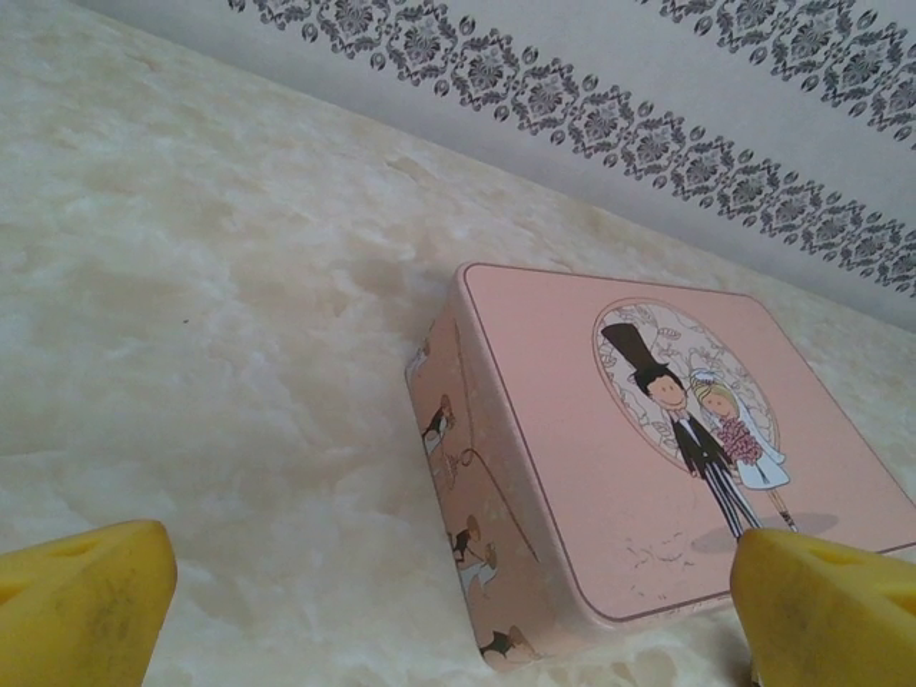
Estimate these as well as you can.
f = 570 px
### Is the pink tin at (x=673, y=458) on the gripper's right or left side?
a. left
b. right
b

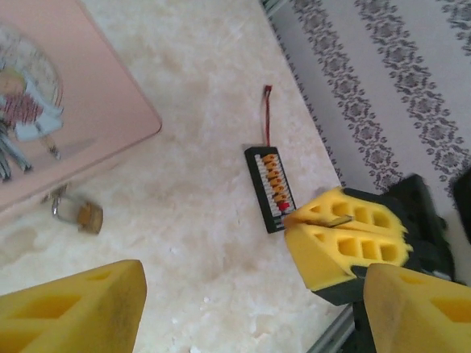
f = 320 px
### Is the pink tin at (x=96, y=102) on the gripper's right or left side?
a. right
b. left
b

